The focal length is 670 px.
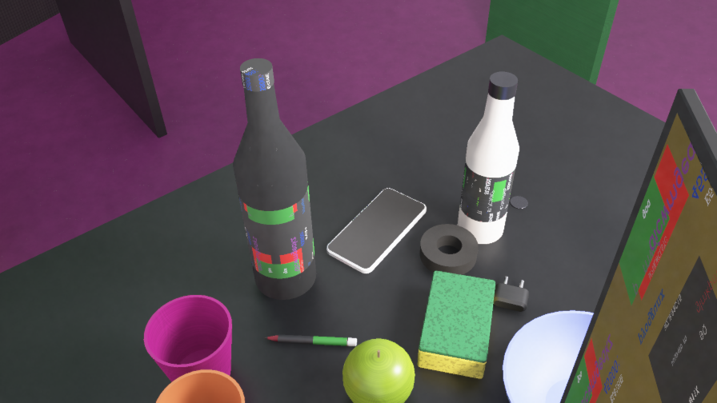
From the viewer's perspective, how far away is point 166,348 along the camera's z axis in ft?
2.340

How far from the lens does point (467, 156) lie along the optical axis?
2.604 ft

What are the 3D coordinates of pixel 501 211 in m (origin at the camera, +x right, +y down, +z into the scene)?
(0.177, 0.012, 0.830)

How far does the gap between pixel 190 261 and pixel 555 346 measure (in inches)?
17.77

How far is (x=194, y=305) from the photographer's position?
713mm

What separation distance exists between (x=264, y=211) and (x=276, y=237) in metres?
0.040

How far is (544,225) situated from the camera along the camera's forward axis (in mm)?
886

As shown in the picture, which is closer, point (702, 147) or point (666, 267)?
point (702, 147)

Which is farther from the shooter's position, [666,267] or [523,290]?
[523,290]

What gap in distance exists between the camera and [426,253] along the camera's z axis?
0.828 m

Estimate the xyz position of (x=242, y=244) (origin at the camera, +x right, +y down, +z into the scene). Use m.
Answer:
(-0.150, 0.056, 0.870)

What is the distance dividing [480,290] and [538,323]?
0.257ft

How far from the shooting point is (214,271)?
32.99 inches

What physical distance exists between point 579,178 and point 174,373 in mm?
608

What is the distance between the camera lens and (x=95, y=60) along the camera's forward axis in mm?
2653

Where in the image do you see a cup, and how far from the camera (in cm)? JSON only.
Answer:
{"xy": [190, 336], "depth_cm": 73.5}

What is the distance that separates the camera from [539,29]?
2.563 meters

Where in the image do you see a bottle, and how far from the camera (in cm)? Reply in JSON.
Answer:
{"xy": [490, 163], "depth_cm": 77.0}

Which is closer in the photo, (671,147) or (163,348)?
(671,147)

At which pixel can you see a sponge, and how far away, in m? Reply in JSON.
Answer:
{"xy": [457, 325], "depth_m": 0.729}
